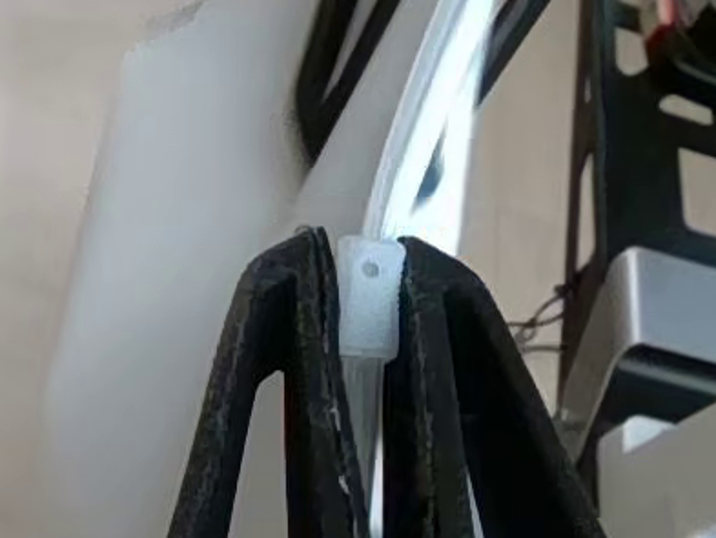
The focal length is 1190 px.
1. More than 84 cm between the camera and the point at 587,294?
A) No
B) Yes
A
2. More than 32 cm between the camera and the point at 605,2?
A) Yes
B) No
A
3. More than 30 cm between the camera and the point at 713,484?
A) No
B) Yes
B
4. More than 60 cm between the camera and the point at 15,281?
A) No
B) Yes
A
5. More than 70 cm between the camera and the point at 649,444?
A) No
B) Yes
A
